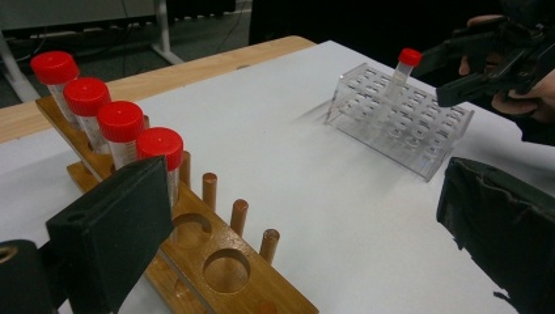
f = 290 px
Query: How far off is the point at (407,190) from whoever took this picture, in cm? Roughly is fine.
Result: 33
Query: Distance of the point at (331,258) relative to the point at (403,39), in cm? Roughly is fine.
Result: 99
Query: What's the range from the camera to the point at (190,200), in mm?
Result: 166
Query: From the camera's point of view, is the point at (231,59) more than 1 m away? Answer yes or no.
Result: No
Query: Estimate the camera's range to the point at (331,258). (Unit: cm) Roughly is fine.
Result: 25
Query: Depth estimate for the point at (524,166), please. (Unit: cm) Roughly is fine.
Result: 40
